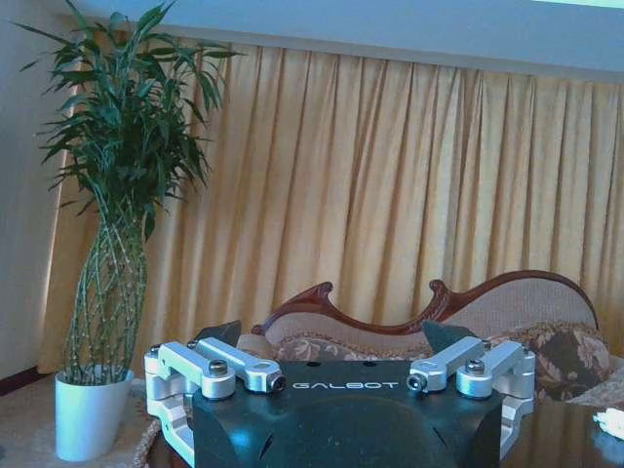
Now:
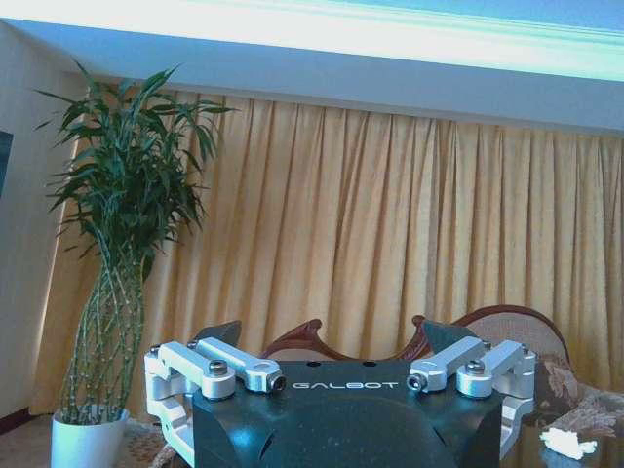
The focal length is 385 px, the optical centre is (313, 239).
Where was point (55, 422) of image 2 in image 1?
[58, 383]
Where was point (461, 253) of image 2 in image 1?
[483, 215]
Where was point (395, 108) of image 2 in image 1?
[415, 55]
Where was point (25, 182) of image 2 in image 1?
[20, 135]
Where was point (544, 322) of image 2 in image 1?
[572, 288]
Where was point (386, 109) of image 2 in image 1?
[405, 56]
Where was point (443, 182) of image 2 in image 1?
[466, 138]
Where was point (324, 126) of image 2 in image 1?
[338, 76]
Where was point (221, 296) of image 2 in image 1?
[229, 258]
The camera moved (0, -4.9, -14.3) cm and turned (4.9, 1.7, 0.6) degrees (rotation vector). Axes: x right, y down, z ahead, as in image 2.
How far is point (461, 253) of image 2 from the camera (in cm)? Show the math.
Same point in image 1: (483, 215)
Lens distortion: small
Without the rotation = (483, 215) rotated by (-4.9, -1.7, -0.6) degrees = (469, 246)
Shift in x = 469 - 461 = 8 px, too small to triangulate
Estimated depth ≈ 266.6 cm
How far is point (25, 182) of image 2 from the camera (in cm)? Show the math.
Same point in image 1: (20, 135)
Lens distortion: small
Without the rotation = (20, 135) rotated by (-4.9, -1.7, -0.6) degrees = (6, 171)
Shift in x = 6 - 25 = -19 px
Pixels from centre = 6 - 313 = -307 px
Depth = (focal length × move right - pixels from centre × move ahead) / shift = (385 × 0 - (-307) × (-14.3)) / (-19) = (0 - 4390.1) / (-19) = -4390.1 / (-19) = 231.1 cm
